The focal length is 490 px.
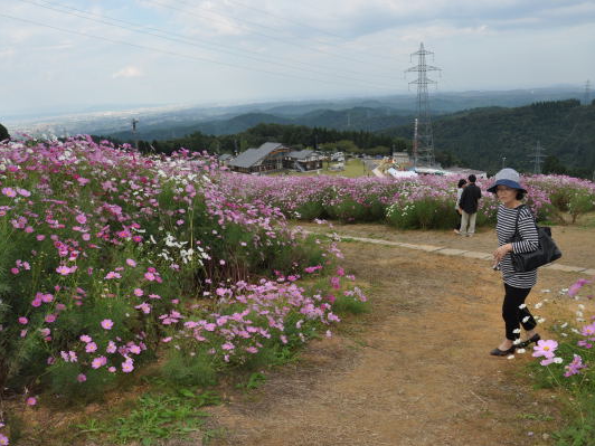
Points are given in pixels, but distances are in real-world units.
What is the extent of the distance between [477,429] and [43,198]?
3.89 meters

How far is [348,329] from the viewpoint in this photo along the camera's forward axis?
5.27m

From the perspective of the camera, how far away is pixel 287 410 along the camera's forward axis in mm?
3472

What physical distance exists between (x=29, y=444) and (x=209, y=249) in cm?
331

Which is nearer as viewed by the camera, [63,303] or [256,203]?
[63,303]

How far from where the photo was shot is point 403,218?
1284 cm

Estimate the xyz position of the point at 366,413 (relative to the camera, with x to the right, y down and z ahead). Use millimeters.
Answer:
(491, 1358, 3507)

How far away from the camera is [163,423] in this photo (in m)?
3.15

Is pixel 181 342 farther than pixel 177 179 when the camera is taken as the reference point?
No

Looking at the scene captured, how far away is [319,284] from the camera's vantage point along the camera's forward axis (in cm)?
566

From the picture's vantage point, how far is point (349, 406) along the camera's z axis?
3.59 m

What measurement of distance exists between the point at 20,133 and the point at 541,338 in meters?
6.06

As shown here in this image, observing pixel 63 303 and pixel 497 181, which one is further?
pixel 497 181

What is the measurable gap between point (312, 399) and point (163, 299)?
5.40ft

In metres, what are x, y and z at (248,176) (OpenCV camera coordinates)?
(-1.81, -1.75, 18.28)

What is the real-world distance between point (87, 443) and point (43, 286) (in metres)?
1.25

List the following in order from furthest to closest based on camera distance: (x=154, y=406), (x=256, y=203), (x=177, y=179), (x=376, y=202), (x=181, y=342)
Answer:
(x=376, y=202) → (x=256, y=203) → (x=177, y=179) → (x=181, y=342) → (x=154, y=406)

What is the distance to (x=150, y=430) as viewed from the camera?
3.03 meters

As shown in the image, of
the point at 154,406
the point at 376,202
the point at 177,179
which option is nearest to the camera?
the point at 154,406

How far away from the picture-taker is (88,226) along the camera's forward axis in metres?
4.40

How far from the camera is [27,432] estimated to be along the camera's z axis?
9.70ft

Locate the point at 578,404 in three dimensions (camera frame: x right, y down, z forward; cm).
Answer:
(183, 118, 320)

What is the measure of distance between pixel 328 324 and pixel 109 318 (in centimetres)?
247
